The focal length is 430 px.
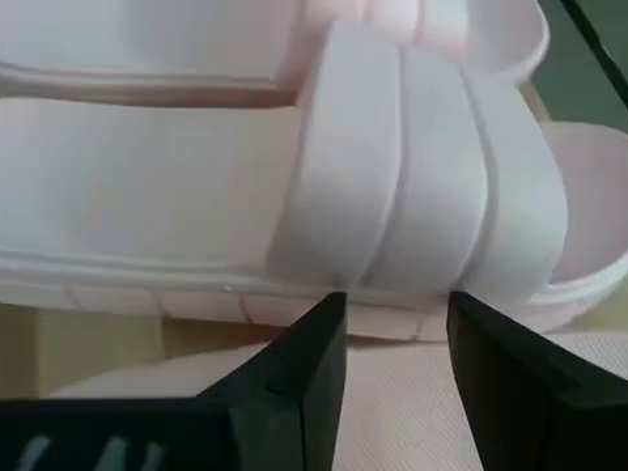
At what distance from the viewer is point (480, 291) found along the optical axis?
0.115 metres

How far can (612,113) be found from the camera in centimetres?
150.8

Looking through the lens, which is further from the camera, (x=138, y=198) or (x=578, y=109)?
(x=578, y=109)

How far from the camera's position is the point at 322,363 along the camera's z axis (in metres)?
0.070

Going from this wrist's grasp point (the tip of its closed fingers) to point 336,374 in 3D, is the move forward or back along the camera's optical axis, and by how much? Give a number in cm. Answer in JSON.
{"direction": "back", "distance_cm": 2.0}

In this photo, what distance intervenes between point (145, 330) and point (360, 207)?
9.59 inches

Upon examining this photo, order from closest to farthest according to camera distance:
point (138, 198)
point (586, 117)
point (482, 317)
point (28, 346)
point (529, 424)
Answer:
point (529, 424)
point (482, 317)
point (138, 198)
point (28, 346)
point (586, 117)

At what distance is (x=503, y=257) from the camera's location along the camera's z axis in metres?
0.109

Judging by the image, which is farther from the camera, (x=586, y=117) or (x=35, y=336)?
(x=586, y=117)

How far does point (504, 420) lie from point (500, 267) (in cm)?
4.9

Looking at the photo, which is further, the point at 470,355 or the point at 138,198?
the point at 138,198

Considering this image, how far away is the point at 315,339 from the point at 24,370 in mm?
289

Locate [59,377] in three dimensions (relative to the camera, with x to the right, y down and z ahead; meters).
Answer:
(-0.161, 0.091, 0.289)

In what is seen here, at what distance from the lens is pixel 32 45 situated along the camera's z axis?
16.5cm

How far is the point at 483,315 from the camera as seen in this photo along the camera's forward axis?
0.085 metres

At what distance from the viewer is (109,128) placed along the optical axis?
151 millimetres

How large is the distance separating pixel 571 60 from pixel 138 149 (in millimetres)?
1953

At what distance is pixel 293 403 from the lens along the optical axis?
5.7 cm

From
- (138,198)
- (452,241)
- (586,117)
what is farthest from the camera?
(586,117)

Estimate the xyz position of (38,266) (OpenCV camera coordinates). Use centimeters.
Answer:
(-7.5, 0.8, 12.5)

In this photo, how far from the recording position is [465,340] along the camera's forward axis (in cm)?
8.8

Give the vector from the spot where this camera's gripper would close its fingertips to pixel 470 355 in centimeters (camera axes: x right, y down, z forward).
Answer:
(1.0, 0.7, -2.2)

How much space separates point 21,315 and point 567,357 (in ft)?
1.103

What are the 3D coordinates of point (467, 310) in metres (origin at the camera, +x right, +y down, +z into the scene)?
(0.034, 0.017, 0.090)

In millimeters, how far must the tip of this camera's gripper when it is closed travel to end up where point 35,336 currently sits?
284

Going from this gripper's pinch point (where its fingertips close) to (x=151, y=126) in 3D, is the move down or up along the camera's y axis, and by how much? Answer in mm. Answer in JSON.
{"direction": "up", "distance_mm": 56}
